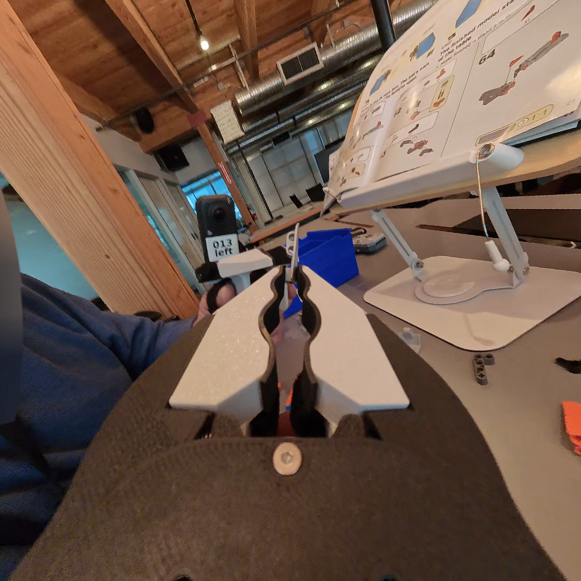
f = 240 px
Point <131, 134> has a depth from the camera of 4399 millimetres.
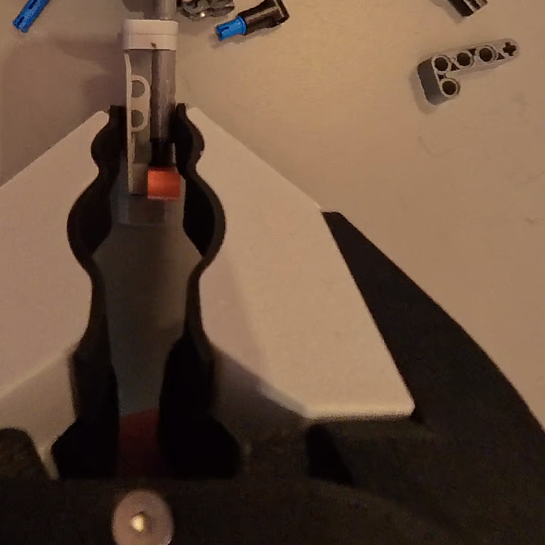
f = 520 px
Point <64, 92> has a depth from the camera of 145 millimetres.
